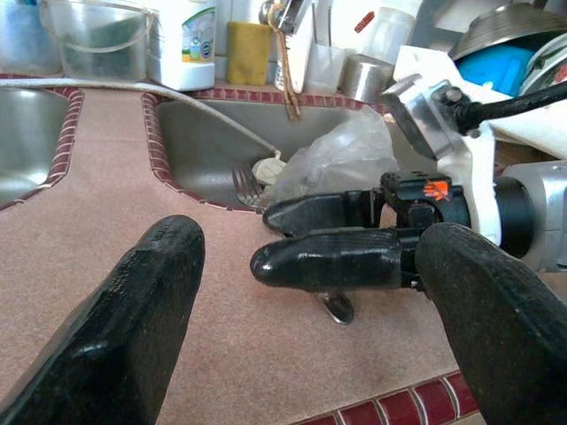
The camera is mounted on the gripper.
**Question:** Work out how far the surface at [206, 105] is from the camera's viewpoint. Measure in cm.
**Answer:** ~49.5cm

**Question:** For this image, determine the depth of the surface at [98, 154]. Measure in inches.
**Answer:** ~11.5in

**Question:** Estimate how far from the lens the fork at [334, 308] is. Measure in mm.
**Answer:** ~186mm

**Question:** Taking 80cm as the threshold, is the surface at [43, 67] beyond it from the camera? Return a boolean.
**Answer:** false

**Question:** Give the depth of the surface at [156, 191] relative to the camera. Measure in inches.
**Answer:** ~10.2in

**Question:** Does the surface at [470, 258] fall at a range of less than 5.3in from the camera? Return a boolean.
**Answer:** true

